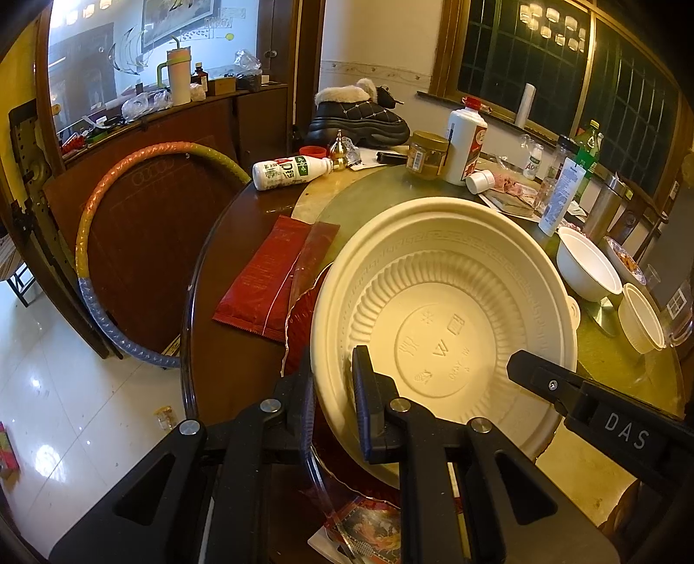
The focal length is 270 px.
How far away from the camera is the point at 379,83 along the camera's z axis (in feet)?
4.514

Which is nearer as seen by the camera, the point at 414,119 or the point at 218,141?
the point at 218,141

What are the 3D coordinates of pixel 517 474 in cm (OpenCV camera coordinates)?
(4.8, 5.0, 4.4)

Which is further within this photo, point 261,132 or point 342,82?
point 342,82

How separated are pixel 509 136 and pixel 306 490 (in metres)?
1.828

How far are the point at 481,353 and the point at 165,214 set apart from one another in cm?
109.3

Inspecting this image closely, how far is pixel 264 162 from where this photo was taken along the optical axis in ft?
1.341

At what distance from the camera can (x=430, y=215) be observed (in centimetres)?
13.1

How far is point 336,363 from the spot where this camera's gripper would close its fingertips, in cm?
3.0

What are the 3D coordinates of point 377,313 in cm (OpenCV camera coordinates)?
(2.4, 1.7, 14.8)

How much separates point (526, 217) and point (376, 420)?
0.551 m

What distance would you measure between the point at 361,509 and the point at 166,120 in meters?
1.179

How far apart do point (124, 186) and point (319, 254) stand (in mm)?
861

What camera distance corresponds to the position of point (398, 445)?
2.56 inches

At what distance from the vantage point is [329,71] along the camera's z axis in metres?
1.450

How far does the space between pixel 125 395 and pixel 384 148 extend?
1314mm

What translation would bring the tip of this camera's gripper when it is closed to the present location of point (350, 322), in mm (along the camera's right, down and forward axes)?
(8, -16, 2)

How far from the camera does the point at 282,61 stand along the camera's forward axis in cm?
110.9

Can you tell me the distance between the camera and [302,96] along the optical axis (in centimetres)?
137.7

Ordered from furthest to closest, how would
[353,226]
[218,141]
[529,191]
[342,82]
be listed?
[342,82] > [218,141] > [529,191] > [353,226]

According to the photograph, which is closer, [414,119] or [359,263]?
[359,263]

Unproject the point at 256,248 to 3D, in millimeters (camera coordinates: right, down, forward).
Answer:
(-100, -46, 336)

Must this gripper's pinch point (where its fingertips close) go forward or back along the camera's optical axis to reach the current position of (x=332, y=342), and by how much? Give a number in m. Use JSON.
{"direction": "back", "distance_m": 0.027}

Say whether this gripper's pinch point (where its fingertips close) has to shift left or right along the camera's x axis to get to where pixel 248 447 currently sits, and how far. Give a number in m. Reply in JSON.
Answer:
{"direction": "left", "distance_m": 0.023}

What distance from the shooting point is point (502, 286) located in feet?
0.481

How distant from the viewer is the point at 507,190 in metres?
0.476

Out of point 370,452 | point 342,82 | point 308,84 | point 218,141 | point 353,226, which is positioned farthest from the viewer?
point 342,82
